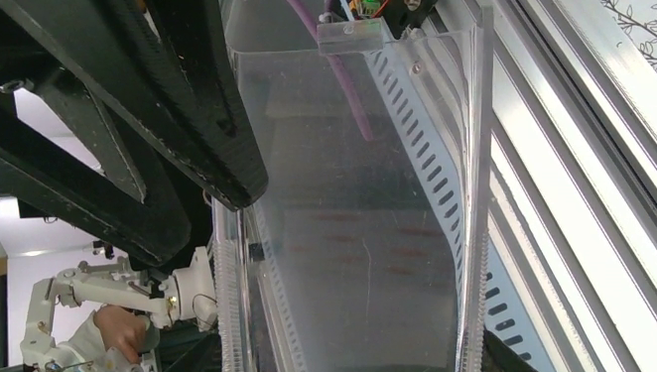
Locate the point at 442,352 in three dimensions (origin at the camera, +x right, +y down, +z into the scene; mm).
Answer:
(25, 37, 92)

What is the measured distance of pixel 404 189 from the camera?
10.0 cm

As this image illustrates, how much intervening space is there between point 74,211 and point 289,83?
0.055m

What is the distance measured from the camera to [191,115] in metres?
0.082

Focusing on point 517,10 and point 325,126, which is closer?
point 325,126

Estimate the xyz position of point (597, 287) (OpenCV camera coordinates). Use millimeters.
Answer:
(148, 55, 224)

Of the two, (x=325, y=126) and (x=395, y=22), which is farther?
(x=395, y=22)

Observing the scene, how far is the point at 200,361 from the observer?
0.077m

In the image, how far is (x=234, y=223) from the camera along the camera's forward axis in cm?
10.3

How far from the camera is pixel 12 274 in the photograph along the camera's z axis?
265.4 cm

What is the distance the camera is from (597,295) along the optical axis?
0.224 metres

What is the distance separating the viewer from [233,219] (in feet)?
0.338

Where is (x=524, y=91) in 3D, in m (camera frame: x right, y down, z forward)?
(0.121, -0.058, 0.259)

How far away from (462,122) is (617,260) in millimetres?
178

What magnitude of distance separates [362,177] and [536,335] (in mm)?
220

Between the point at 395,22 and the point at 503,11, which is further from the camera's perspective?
the point at 395,22

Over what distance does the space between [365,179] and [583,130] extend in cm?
18.4

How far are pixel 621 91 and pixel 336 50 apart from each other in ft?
0.598

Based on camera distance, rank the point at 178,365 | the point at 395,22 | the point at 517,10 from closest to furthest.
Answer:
the point at 178,365 → the point at 517,10 → the point at 395,22

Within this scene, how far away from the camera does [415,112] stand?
0.099 meters

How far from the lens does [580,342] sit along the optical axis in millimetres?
233

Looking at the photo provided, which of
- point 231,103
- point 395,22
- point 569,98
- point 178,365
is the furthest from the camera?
point 395,22

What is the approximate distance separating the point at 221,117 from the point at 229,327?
0.048 meters
